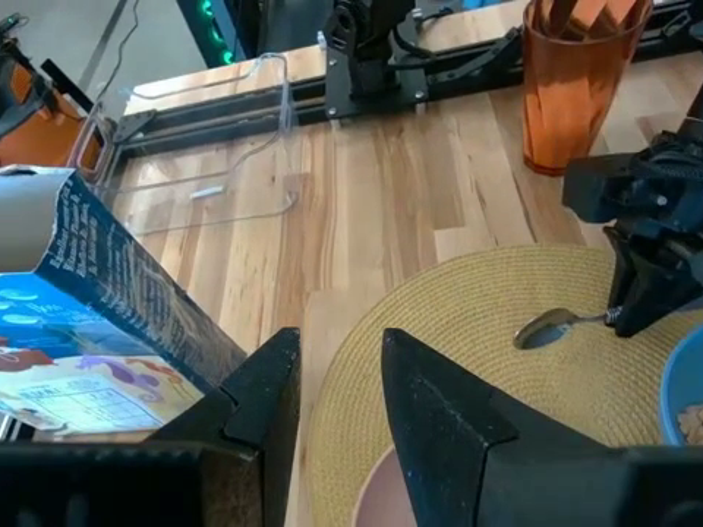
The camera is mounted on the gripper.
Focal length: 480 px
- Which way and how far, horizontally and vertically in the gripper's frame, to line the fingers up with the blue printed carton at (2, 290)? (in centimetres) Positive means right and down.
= (-15.7, 3.4)
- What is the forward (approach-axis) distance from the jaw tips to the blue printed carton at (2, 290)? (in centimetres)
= 11.4
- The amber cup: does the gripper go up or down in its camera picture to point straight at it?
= up
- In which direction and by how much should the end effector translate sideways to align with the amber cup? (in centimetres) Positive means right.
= 21.5
